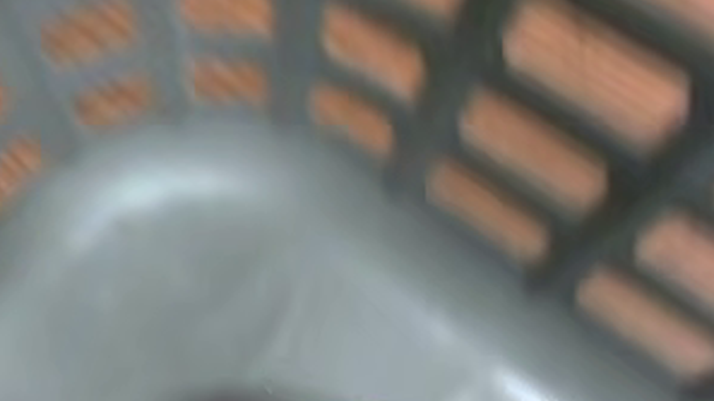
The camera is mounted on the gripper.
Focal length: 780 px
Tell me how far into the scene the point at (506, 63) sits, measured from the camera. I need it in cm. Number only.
13.0
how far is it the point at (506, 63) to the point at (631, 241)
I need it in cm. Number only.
3.9
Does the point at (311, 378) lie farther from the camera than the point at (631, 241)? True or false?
true
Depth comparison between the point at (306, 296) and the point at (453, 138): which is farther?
point at (306, 296)
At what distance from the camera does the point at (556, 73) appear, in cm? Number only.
12.5
